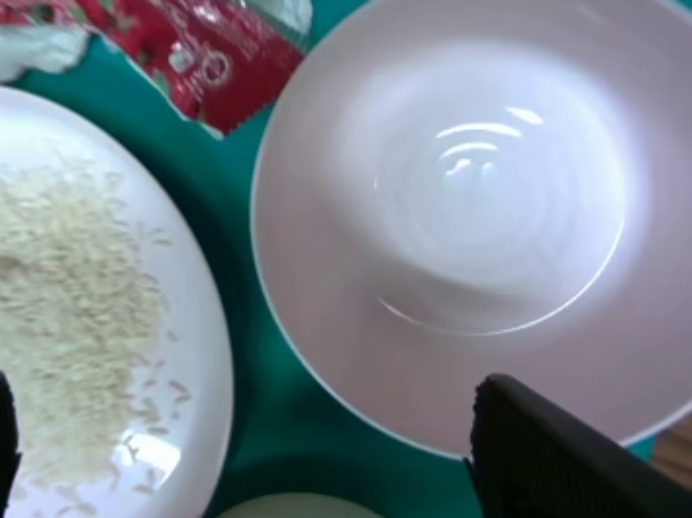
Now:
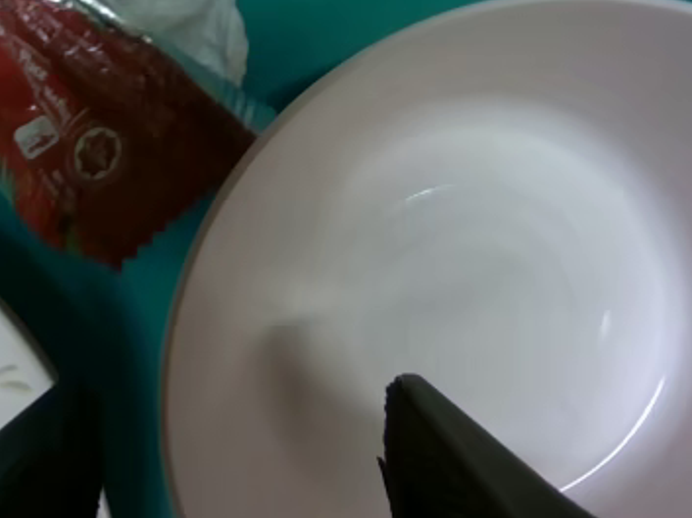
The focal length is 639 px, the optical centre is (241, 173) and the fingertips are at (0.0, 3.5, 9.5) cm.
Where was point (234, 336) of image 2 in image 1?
[300, 192]
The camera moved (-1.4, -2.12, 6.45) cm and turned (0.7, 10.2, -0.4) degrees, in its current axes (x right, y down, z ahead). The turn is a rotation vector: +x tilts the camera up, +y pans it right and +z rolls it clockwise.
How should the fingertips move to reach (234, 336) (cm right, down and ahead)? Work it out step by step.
In image 1: (300, 192)
Lens distortion: small
Corrected for the turn = (300, 192) rotated by (-0.7, -10.2, 0.4) degrees = (186, 200)
Parallax in y = 200 - 336 = -136 px
Pixels from centre = 200 - 173 = 27 px
Depth = (focal length × move down - pixels from centre × move ahead) / parallax = (639 × (-2.12) - 27 × 6.45) / (-136) = (-1354.68 - 174.15) / (-136) = -1528.83 / (-136) = 11.2 cm
Right of the camera = (x - centre x) × depth / focal length = (234 - 241) × 11.2 / 639 = -0.1 cm
Down from the camera = (y - centre y) × depth / focal length = (336 - 173) × 11.2 / 639 = 2.9 cm
Offset = (right, down, depth) - fingertips = (-0.1, 2.9, 11.2) - (0.0, 3.5, 9.5) = (-0.1, -0.6, 1.7) cm
Between the fingers? no
